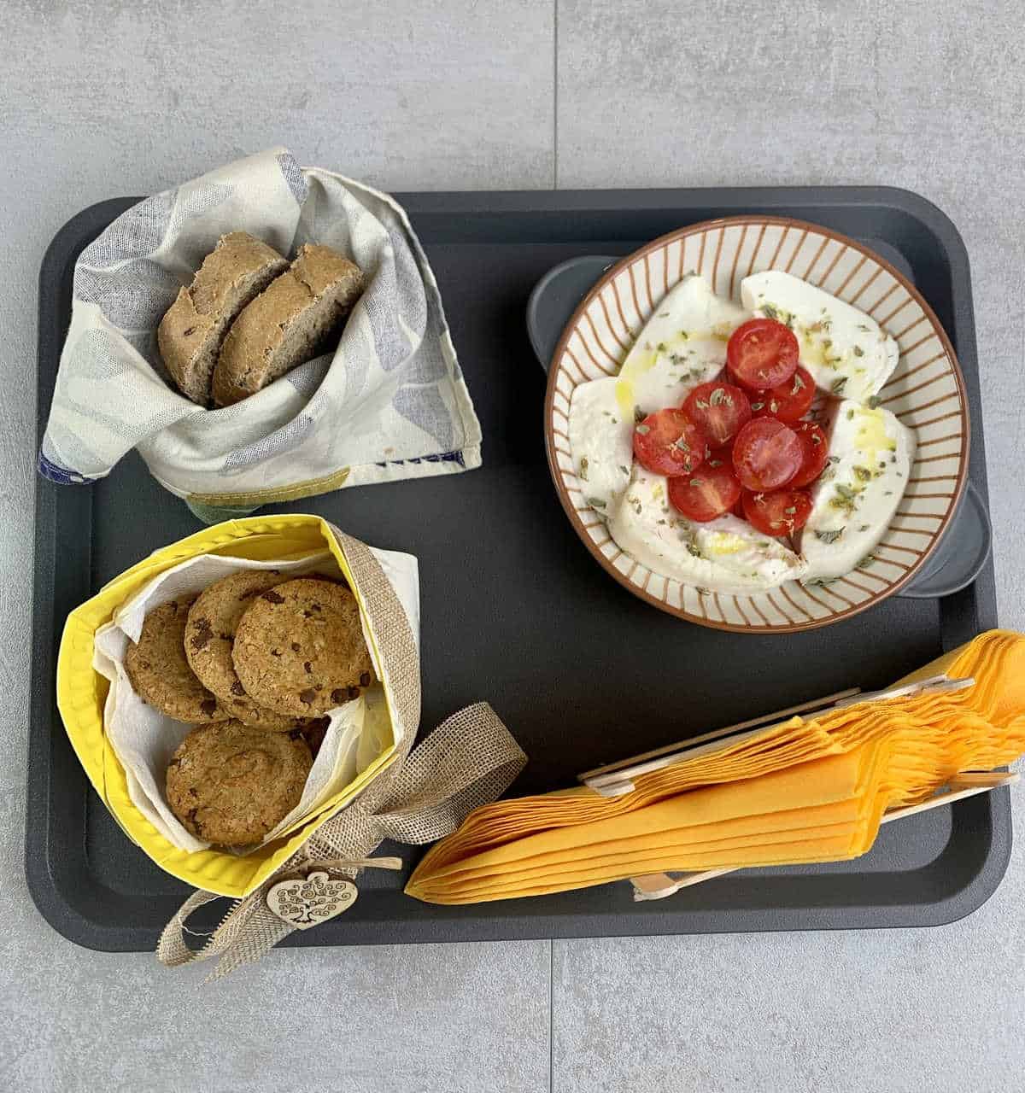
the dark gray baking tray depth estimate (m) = 0.733
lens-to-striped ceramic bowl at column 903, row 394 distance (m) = 0.710
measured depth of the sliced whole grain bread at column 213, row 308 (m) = 0.644
